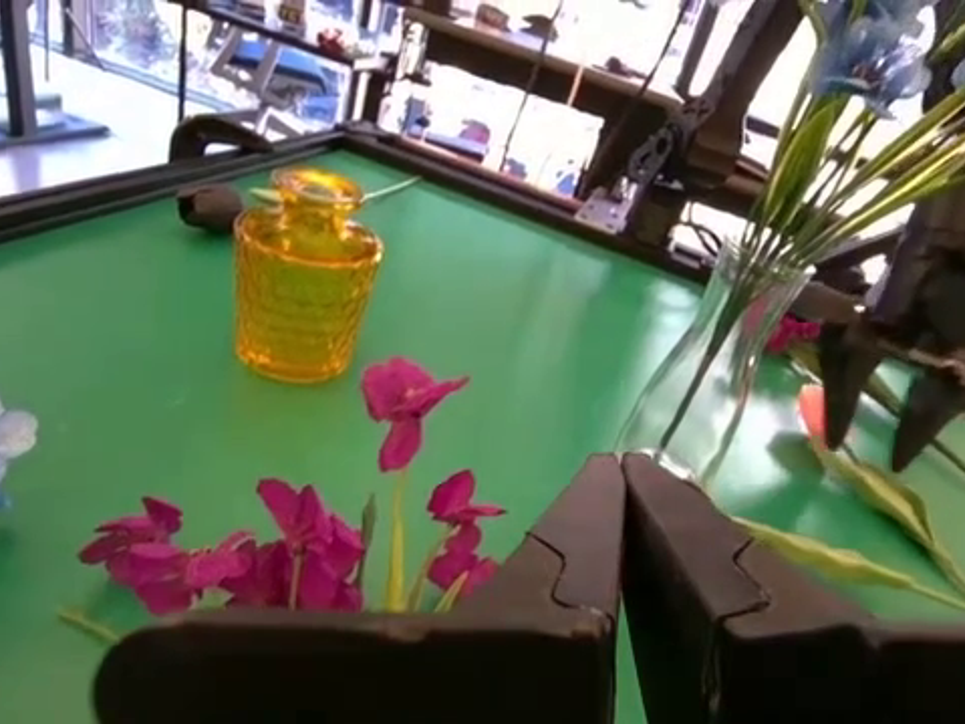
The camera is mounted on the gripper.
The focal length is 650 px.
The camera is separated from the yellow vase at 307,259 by 32.4 centimetres.
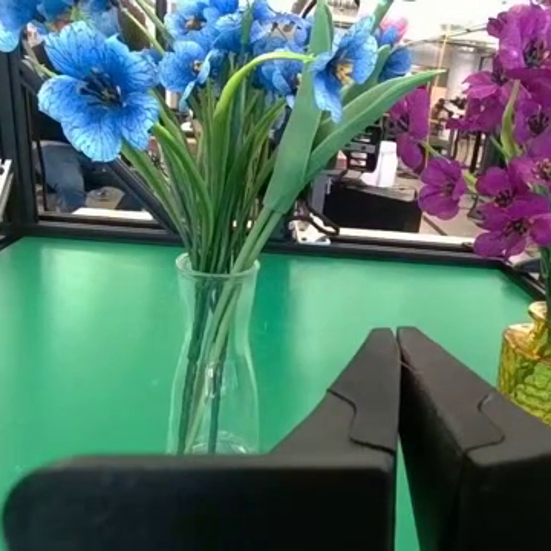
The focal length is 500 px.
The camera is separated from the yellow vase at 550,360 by 36.7 centimetres.
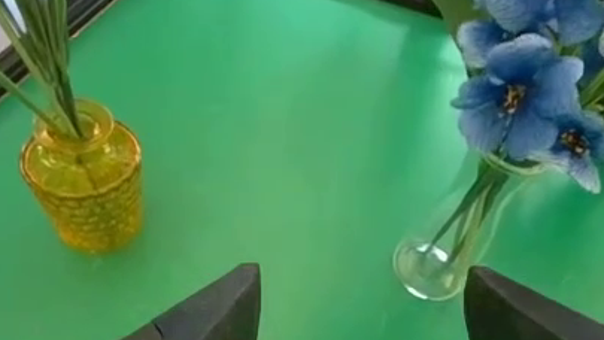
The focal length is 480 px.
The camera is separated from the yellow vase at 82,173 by 29.6 centimetres.
